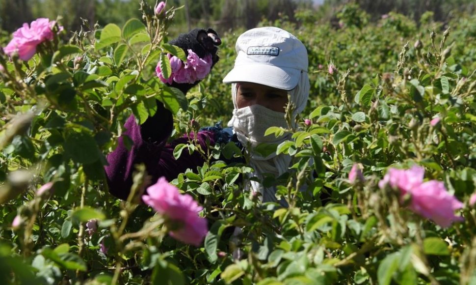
Measured from the camera, the farther of pixel (x=34, y=36) and the purple garment is the purple garment.
Straight-line distance, the white cap at pixel (x=268, y=59) to the purple garment at pixel (x=151, y=153): 0.4 m.
From where the picture was taken, the white face mask is about 2.0 m away.
